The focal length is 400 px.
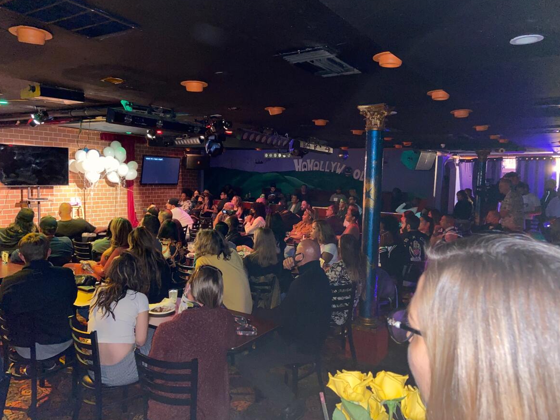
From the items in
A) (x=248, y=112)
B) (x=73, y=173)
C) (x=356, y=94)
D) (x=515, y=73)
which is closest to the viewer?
(x=515, y=73)

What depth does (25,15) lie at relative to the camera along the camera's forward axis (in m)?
2.39

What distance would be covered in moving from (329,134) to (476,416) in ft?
29.2

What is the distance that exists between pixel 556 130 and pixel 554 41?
6.15 m

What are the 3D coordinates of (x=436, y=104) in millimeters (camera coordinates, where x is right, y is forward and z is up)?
(1983, 5048, 1339)

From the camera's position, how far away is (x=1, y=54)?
10.8ft

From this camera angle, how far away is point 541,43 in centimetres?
231

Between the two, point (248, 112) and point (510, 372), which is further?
point (248, 112)

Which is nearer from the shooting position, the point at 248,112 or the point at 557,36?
the point at 557,36

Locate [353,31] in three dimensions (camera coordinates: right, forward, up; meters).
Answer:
(0.48, 2.60, 1.17)

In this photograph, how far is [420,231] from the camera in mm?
5479

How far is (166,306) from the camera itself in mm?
3204

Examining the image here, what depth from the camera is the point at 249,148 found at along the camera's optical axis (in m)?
14.0

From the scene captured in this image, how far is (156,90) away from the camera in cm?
452

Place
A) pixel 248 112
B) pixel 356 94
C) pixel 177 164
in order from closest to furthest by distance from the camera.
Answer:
pixel 356 94 < pixel 248 112 < pixel 177 164

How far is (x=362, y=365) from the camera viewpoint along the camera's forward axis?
4.09 m

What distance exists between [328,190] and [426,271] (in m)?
13.5

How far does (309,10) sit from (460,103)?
10.7 ft

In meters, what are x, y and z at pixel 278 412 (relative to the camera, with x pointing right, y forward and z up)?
(-0.01, 3.19, -1.62)

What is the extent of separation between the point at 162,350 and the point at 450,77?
9.31ft

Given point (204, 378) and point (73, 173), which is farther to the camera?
point (73, 173)

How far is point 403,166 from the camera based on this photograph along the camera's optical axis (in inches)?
516

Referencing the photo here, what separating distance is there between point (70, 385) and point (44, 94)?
2941 mm
